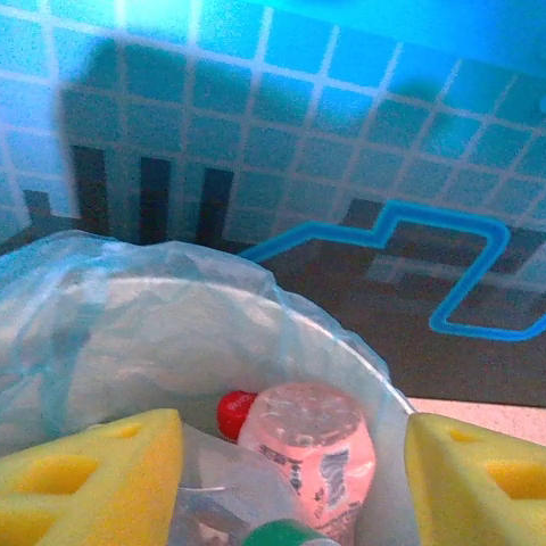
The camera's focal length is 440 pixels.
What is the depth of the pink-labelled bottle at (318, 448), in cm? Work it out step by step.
Actual size: about 7.3 cm
Edges: (266, 389), (364, 500)
Apparent size = sqrt((364 - 266)^2 + (500 - 389)^2) = 148 px
Depth = focal length * actual size / apparent size = 440 * 7.3 / 148 = 21.7 cm
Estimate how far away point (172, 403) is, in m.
0.295
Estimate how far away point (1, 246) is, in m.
0.348
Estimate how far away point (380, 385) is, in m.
0.218
